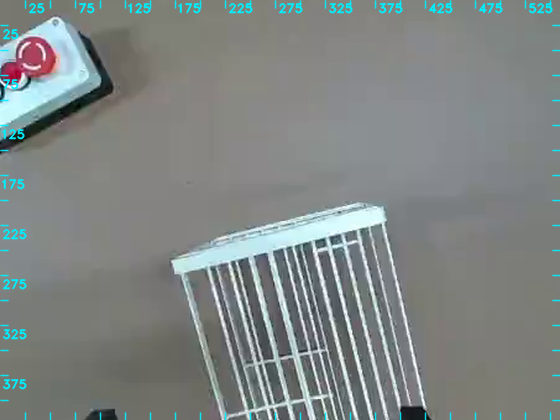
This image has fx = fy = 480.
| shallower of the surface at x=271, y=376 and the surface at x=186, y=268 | surface at x=186, y=268 |
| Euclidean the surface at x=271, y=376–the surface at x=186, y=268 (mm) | 241 |
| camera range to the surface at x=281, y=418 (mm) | 567 |
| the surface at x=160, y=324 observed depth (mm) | 573 |
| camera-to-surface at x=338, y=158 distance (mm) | 552 |
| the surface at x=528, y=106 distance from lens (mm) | 535 |
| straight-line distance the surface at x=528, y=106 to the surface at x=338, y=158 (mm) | 219 |
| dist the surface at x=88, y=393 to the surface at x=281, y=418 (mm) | 241 |
